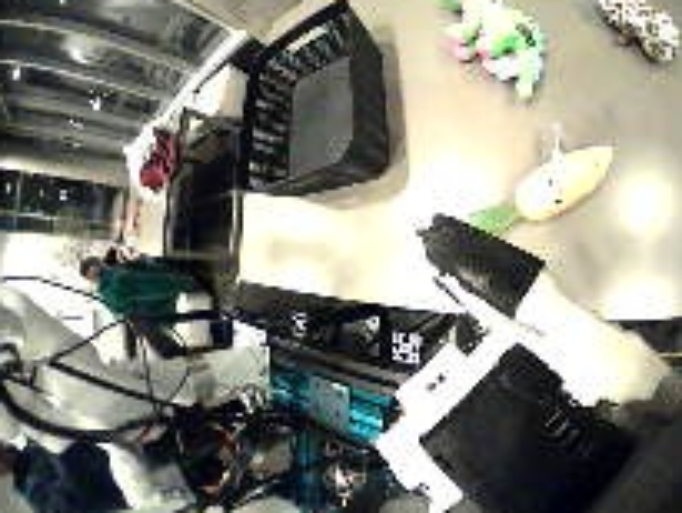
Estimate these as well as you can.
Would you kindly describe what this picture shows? A gripper reaches over a pale tabletop holding a few colourful soft-looking items and a dark open container, with cables and a person in green off to the left.
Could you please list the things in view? Basket, table, soft-looking items, gripper, cables, person, ceiling lights.
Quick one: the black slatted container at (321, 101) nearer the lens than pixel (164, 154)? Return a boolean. True
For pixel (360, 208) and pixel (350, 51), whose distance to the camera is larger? Pixel (360, 208).
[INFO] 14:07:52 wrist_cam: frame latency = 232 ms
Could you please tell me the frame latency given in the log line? The logged frame latency is 232 ms.
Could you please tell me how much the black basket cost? Sorry, the photo can't show its price.
